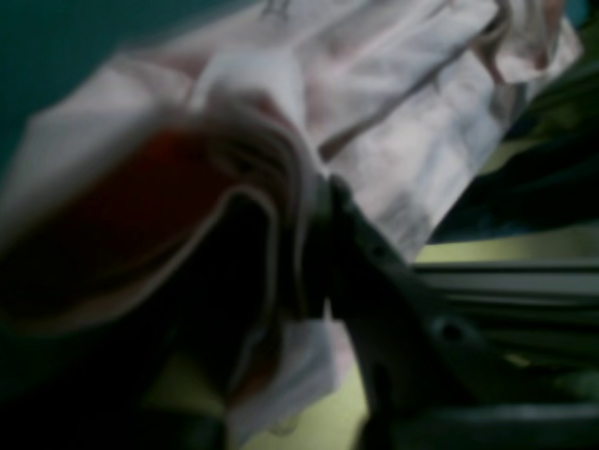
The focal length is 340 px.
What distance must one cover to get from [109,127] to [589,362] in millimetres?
337

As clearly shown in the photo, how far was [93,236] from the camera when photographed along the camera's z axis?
0.451ft

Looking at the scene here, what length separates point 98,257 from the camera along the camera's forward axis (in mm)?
138

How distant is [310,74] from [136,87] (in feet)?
0.363

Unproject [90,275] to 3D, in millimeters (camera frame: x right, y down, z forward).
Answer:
(-84, 21, 137)

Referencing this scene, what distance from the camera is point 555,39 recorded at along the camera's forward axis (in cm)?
37.6

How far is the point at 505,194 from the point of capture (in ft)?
3.027

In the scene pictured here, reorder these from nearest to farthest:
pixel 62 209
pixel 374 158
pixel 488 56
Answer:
pixel 62 209
pixel 374 158
pixel 488 56

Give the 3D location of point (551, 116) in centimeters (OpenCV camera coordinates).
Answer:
(59.8, -25.7, 79.4)

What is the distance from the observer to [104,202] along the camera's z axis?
139mm

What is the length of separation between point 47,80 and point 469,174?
31.6 cm

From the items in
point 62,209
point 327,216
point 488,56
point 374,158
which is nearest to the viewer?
point 327,216

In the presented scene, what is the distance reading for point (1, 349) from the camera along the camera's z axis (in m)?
0.122

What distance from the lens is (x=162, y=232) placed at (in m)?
0.145

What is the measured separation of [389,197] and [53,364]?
205 millimetres

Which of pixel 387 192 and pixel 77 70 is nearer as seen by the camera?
pixel 77 70

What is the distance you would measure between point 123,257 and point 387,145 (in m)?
0.185

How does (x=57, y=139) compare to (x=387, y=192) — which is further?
(x=387, y=192)

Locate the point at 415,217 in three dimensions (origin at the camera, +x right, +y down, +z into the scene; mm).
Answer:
(89, -5, 257)

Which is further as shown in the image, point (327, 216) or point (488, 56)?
point (488, 56)

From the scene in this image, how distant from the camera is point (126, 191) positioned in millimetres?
142

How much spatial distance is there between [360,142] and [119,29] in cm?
15.0

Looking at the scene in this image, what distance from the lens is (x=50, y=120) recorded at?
0.139m
